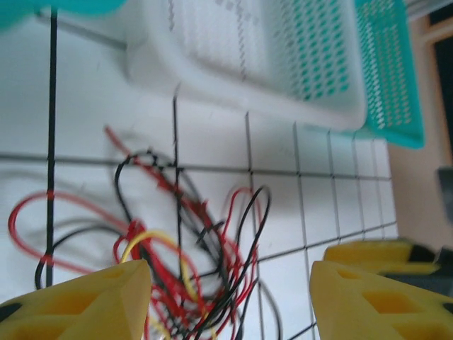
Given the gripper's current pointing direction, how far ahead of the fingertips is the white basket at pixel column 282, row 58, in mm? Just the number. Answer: 310
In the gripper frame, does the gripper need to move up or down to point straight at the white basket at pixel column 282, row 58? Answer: up
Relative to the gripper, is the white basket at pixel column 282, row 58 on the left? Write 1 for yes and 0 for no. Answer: 0
